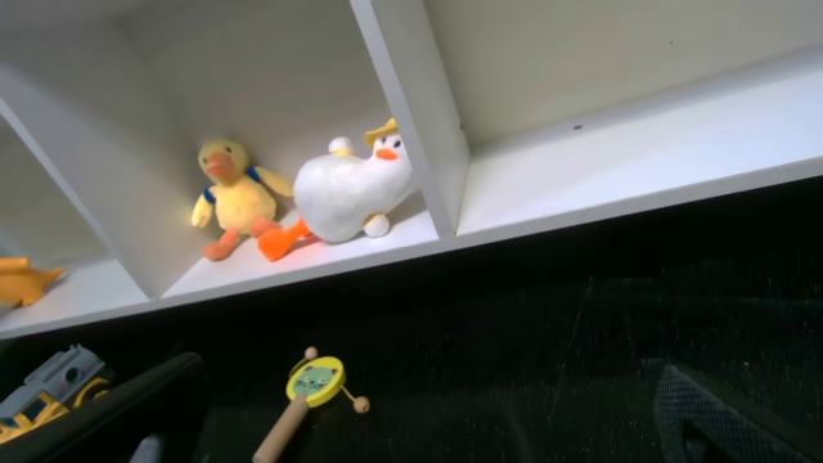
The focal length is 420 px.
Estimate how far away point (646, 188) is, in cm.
28.0
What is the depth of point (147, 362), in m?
0.510
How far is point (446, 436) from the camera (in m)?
0.278
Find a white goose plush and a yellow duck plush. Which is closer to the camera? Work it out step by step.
White goose plush: pixel (347, 187), depth ~ 34.4 cm
Yellow duck plush: pixel (232, 193), depth ~ 46.0 cm
Compare the depths: 34.4 < 46.0
Closer to the camera: white goose plush
